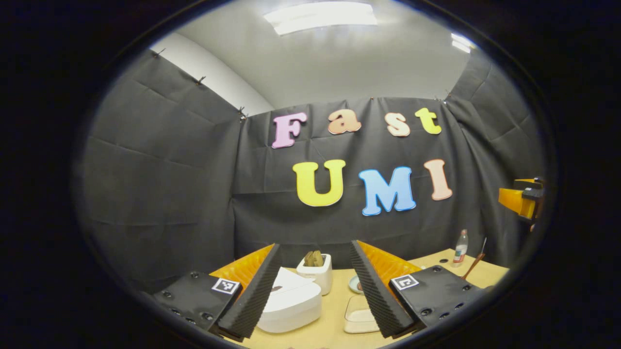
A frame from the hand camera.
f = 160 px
Input: Distance of the point at (357,205) from the lens?
A: 91.1 centimeters
B: 44.3 centimeters
Output: A
Input: Need depth of the point at (259,104) from the camera.
A: 137.3 centimeters
B: 273.5 centimeters
C: 1084.7 centimeters
D: 544.6 centimeters
Output: B
Input: Can you tell how far the point at (254,147) is from the camera?
A: 203.6 centimeters
B: 126.2 centimeters
Output: B
